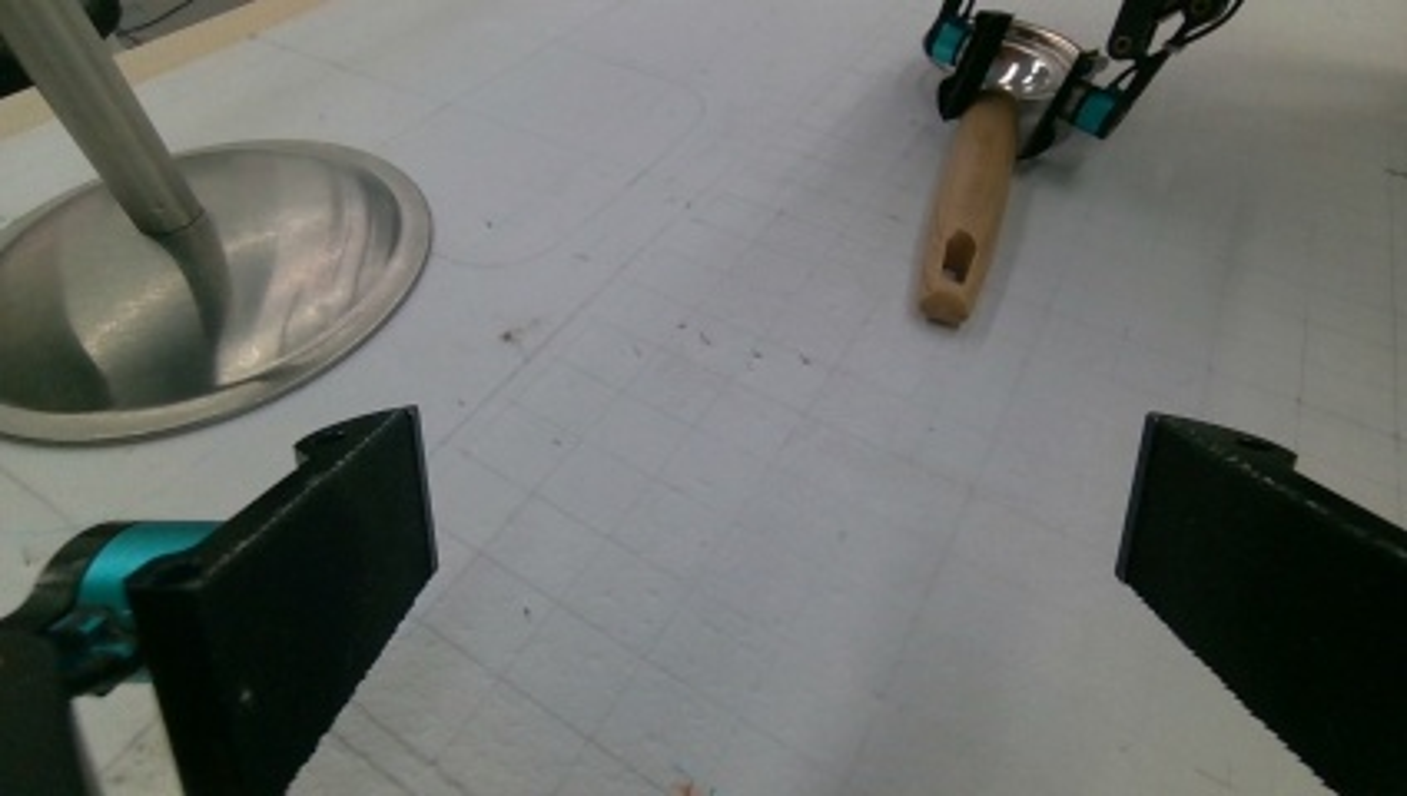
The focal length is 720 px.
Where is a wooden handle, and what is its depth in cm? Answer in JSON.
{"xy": [970, 203], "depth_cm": 24.2}
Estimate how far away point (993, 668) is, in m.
0.15
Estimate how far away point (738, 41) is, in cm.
35.7
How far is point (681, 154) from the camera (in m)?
0.29
